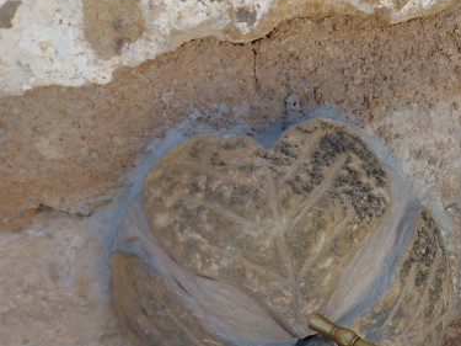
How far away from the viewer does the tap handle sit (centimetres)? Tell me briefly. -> Approximately 61.4 cm.
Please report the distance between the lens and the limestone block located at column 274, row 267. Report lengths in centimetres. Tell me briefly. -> That's 66.8 cm.
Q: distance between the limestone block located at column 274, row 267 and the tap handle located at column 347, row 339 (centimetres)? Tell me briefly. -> Straight line: 8.4 cm.
